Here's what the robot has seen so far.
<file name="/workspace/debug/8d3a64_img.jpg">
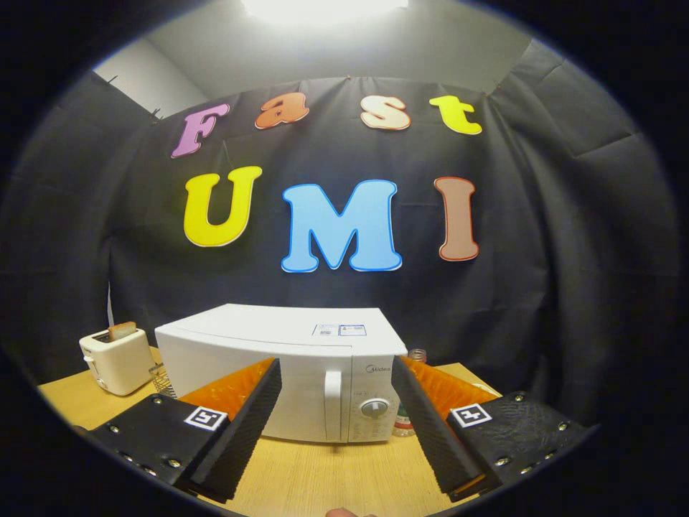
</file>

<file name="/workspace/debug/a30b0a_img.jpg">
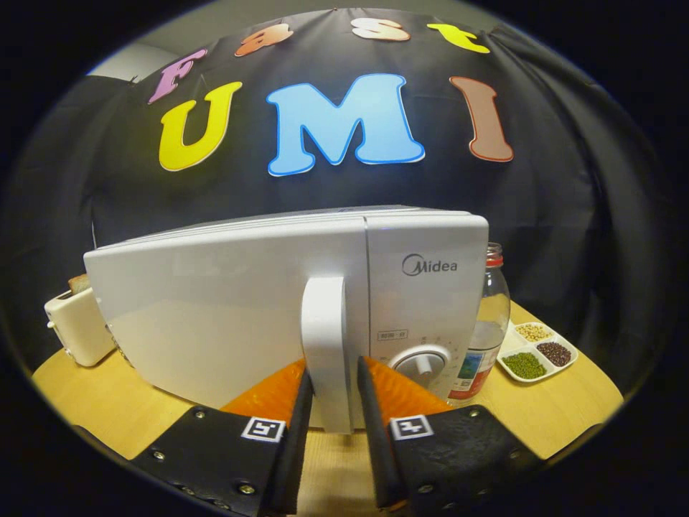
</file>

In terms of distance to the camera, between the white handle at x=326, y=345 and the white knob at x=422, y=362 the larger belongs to the white knob.
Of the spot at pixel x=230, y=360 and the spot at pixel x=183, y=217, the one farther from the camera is the spot at pixel x=183, y=217.
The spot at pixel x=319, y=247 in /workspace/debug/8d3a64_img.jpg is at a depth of 668mm.
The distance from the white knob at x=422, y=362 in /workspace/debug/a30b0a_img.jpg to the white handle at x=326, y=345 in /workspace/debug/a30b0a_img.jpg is 66mm.
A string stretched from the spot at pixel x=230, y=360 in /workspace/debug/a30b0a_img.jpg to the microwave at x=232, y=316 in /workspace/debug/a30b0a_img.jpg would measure 48mm.
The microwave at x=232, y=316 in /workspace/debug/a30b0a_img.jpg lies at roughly 130mm from the camera.
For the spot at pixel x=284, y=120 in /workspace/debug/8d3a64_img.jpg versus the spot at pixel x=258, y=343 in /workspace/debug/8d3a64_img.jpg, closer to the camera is the spot at pixel x=258, y=343 in /workspace/debug/8d3a64_img.jpg.
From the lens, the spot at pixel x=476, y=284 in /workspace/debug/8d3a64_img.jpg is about 622mm away.
